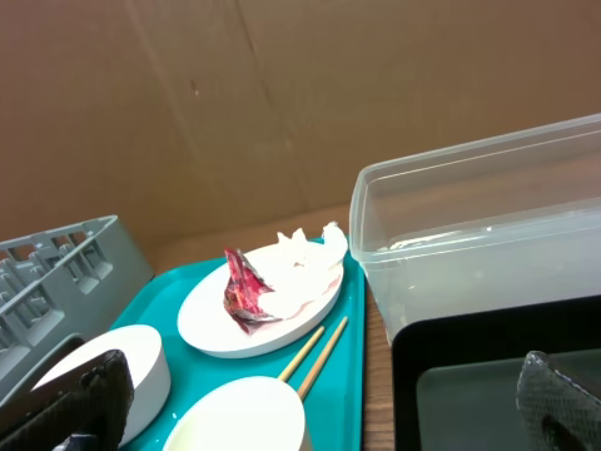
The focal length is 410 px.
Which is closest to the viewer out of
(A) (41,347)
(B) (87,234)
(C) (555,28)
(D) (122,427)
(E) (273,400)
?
(D) (122,427)

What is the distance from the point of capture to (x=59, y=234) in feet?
2.05

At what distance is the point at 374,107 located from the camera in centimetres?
55.4

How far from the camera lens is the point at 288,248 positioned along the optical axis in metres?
0.49

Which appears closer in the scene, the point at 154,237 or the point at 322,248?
the point at 322,248

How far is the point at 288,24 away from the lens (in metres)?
0.52

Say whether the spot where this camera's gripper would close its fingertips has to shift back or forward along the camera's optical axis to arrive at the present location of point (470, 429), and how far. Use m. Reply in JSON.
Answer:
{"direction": "forward", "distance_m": 0.160}

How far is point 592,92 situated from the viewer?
493 millimetres

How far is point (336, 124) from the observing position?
57.6cm

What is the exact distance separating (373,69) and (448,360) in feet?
1.26

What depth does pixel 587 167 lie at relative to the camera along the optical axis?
0.40 metres

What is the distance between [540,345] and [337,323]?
171mm

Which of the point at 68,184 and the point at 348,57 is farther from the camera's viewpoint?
the point at 68,184

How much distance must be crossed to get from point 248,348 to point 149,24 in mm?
446

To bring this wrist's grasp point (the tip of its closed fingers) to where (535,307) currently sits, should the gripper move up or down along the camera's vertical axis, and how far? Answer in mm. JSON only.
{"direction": "down", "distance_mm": 22}

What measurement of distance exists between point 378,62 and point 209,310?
374 millimetres

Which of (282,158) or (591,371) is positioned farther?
(282,158)

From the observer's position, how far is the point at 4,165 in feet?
2.38

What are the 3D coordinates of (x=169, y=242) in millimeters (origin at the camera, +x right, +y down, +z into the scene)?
(-229, 29, 728)

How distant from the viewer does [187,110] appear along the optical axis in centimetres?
60.3

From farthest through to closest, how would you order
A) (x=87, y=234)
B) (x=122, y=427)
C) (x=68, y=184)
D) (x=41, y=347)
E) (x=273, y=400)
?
(x=68, y=184)
(x=87, y=234)
(x=41, y=347)
(x=273, y=400)
(x=122, y=427)

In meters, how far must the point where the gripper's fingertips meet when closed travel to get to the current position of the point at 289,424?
0.13

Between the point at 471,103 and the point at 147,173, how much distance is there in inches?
19.81

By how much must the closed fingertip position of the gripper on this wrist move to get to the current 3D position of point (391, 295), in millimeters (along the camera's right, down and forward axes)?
(62, 17, 203)

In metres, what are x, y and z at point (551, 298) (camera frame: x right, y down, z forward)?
(0.179, 0.052, 0.278)

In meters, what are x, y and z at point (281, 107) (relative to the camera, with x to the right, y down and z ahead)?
(-0.027, -0.168, 0.577)

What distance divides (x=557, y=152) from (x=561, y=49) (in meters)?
0.17
